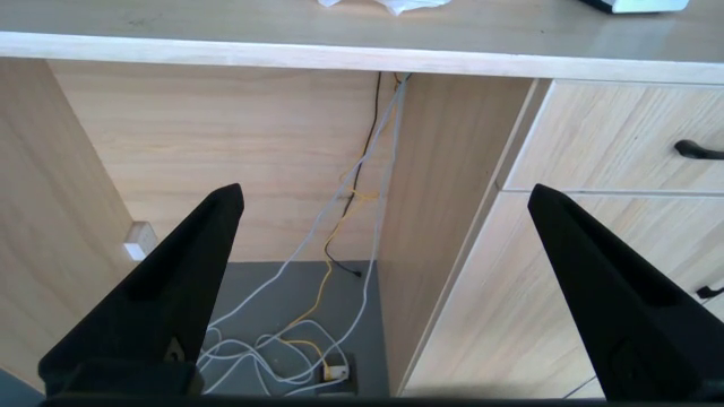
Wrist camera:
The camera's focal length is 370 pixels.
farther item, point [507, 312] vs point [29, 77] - point [29, 77]
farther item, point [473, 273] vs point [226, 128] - point [226, 128]
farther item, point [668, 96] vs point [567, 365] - point [567, 365]
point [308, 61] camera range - 0.283 m
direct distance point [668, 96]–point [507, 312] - 0.382 m
